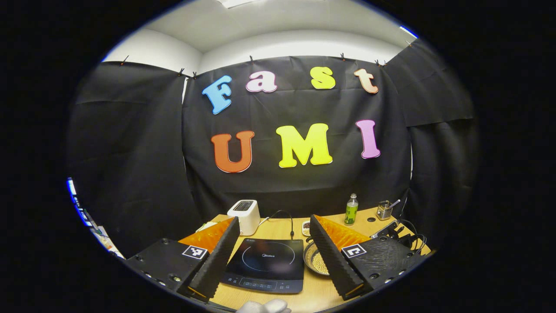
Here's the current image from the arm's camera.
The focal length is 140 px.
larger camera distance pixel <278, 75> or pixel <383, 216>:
Pixel <278, 75>.
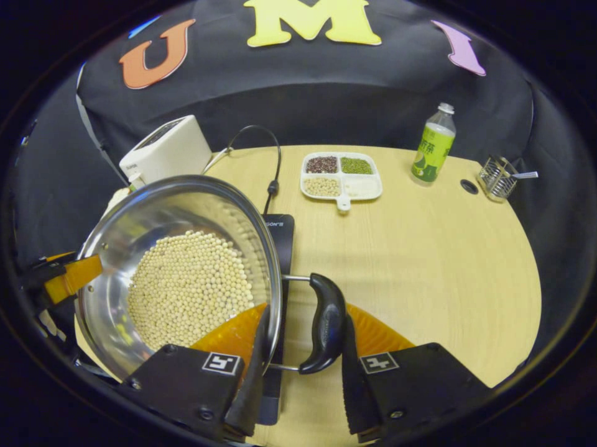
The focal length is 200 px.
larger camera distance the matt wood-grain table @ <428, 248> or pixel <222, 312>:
The matt wood-grain table @ <428, 248>.
